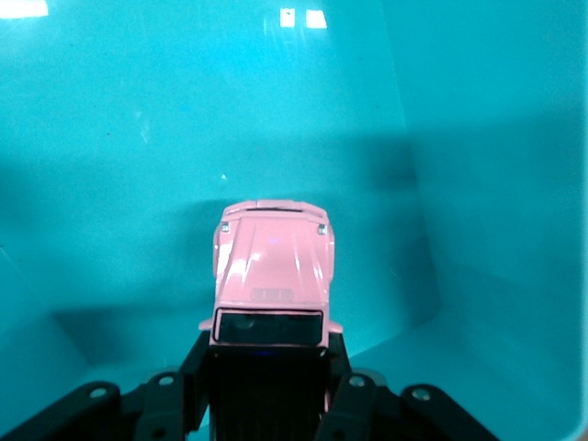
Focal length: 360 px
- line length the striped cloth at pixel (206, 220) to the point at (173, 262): No striped cloth visible.
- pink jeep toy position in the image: (276, 265)
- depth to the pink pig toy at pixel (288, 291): No pink pig toy in view.
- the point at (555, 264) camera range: 5.8 inches.
